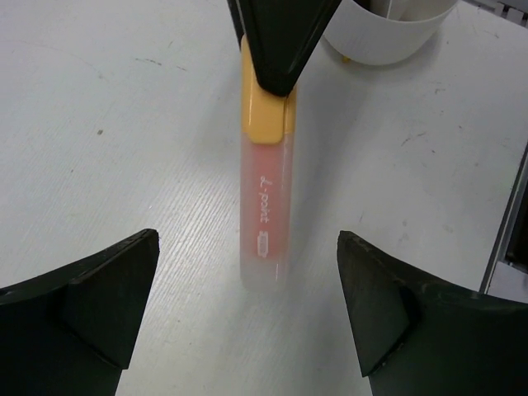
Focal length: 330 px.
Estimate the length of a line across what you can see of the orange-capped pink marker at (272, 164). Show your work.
Real span ≈ 2.2 cm
Edges: (241, 164), (291, 164)
Apparent span = 291 - 241 = 50 px
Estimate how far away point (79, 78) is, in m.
0.40
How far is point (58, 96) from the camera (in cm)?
39.2
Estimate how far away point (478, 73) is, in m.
0.42
